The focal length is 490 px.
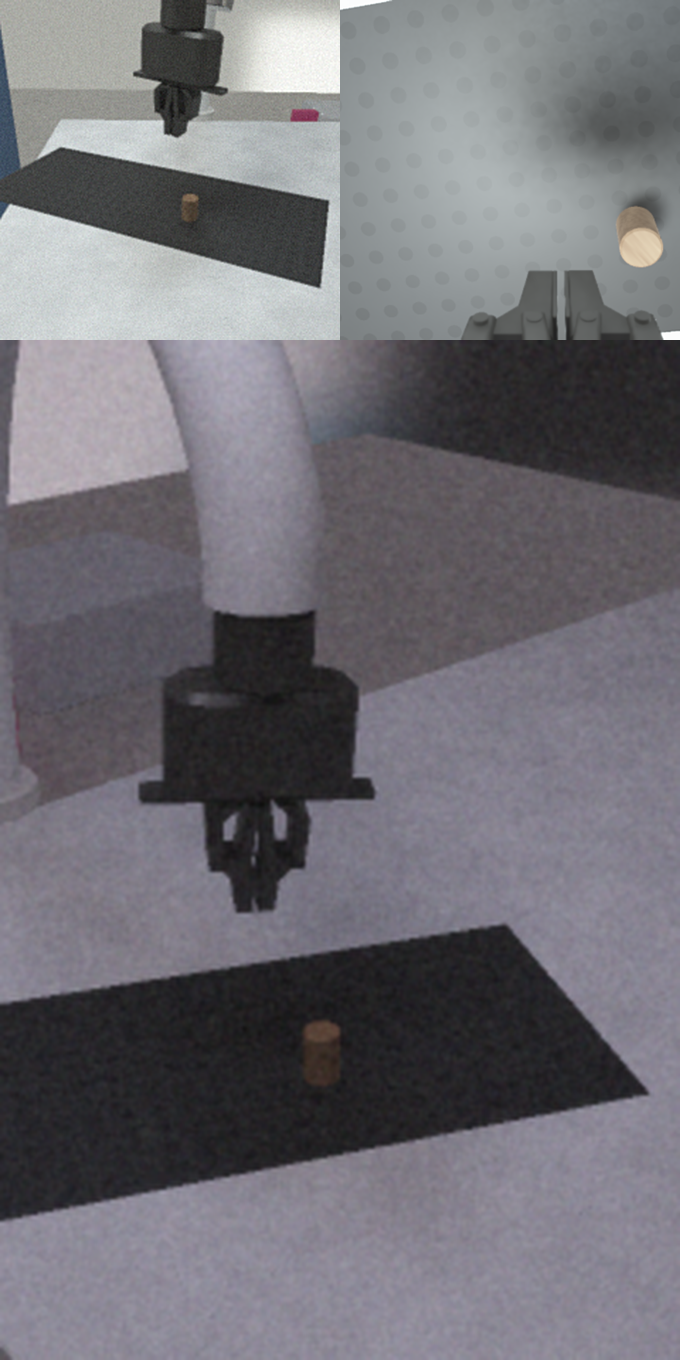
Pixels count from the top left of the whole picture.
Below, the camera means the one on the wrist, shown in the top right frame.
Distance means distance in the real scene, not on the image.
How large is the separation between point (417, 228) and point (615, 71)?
0.146 m

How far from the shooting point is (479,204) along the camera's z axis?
287 mm

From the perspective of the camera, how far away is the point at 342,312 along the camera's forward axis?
1.053 ft

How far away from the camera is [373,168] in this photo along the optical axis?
0.290 metres

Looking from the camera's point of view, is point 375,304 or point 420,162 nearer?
point 420,162

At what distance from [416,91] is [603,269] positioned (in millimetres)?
148

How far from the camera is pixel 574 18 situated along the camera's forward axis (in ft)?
0.820

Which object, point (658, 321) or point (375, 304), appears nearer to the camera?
point (658, 321)

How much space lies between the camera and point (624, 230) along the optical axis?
0.251m

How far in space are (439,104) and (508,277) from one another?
0.363 feet

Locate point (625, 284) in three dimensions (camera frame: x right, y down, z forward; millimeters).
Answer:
(69, 68, 288)

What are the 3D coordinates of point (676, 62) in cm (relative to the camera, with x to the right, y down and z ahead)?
(8.6, -5.6, 24.8)

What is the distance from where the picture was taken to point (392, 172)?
0.289 meters

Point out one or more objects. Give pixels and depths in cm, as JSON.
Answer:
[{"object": "cylinder", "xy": [639, 237], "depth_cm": 24.4}]

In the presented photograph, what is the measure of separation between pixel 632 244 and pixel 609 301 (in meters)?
0.063

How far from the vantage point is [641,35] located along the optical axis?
24.7 cm

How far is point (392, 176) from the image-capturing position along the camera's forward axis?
0.289 metres
